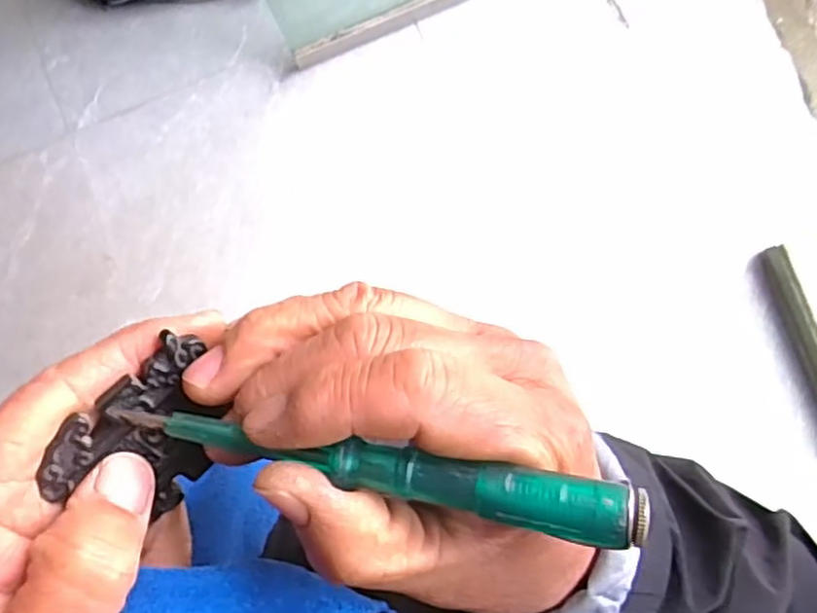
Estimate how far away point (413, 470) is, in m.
0.17
